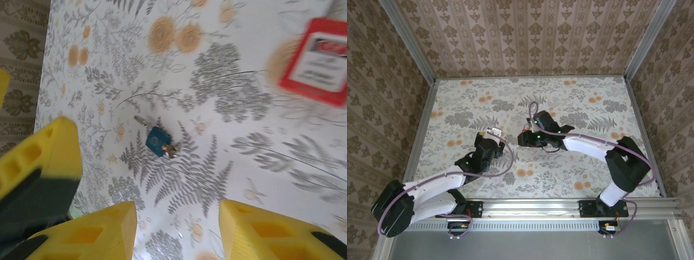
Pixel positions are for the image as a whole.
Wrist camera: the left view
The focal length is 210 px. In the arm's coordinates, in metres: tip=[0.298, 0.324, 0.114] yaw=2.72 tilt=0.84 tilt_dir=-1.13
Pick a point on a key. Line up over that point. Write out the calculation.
Key: pixel (158, 141)
Where the gripper would land: (257, 179)
Offset right in the image ≈ -0.098 m
Offset up in the image ≈ 0.033 m
Image right, in the arm's axes = (cos(yaw), sin(yaw)) = (cos(2.72), sin(2.72)) = (-0.912, 0.409)
Image up, in the arm's axes = (-sin(yaw), cos(yaw)) = (-0.409, -0.912)
Move = offset right * image right + offset up * image up = -0.098 * (-0.912, 0.409) + 0.033 * (-0.409, -0.912) = (0.076, -0.070) m
New position = tip + move = (0.298, 0.324) + (0.076, -0.070) = (0.374, 0.254) m
Length of the move = sqrt(0.076^2 + (-0.070)^2) = 0.103 m
Lined up to begin with (within 0.02 m)? 0.103 >= 0.02, so no
